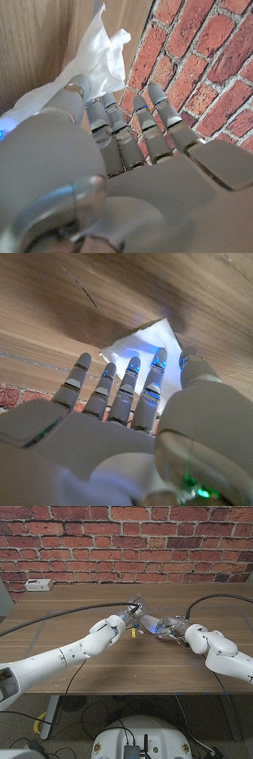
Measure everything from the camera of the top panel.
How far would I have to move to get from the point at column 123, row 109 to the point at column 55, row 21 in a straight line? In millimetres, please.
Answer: 452
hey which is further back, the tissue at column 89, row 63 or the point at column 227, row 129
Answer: point at column 227, row 129
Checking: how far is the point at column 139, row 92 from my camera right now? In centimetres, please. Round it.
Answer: 56
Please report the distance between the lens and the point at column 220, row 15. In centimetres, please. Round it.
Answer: 39
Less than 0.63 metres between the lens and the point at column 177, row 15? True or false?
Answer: true
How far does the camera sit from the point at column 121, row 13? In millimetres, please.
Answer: 297
